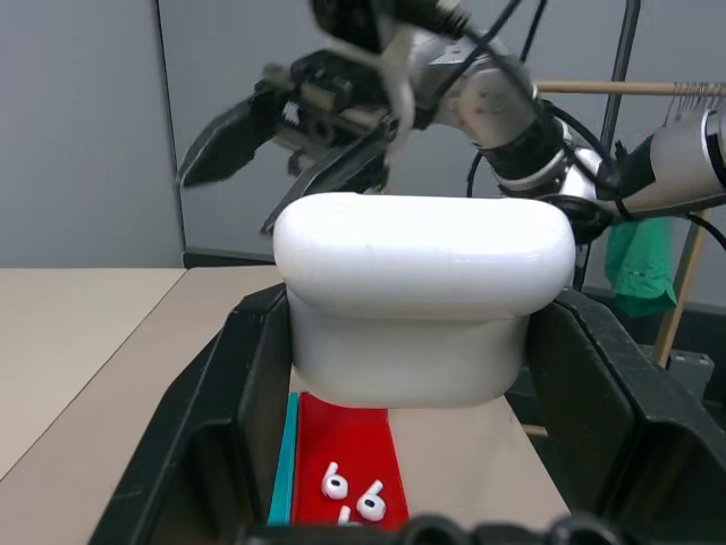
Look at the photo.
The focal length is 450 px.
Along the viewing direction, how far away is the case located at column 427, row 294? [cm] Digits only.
7.5
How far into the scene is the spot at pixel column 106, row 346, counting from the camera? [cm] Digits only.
45.0
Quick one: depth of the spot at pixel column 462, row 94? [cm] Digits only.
29.7
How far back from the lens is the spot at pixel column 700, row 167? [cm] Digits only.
29.1
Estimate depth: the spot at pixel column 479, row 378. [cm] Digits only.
8.9
